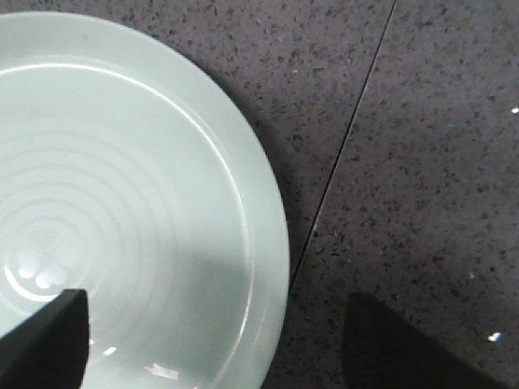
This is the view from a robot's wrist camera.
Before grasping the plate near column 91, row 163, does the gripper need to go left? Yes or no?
yes
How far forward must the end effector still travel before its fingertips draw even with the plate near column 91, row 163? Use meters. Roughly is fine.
0.07 meters
